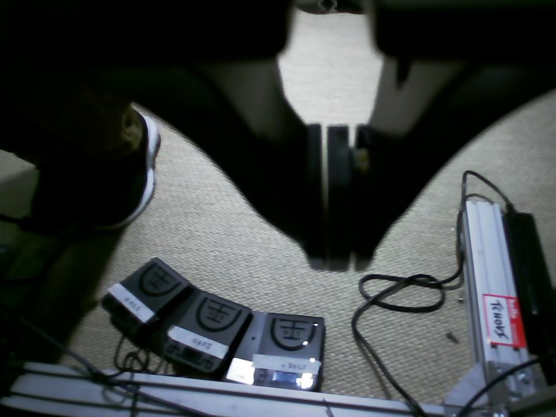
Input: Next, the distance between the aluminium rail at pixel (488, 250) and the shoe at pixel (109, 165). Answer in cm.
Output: 73.1 cm
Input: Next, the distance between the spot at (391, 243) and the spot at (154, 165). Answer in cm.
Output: 55.1 cm
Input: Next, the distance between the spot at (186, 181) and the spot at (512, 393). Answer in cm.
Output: 69.8 cm
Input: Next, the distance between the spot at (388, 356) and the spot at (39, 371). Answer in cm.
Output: 52.0 cm
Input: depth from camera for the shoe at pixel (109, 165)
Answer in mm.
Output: 762 mm
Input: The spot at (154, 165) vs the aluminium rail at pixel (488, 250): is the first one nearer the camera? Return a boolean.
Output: False
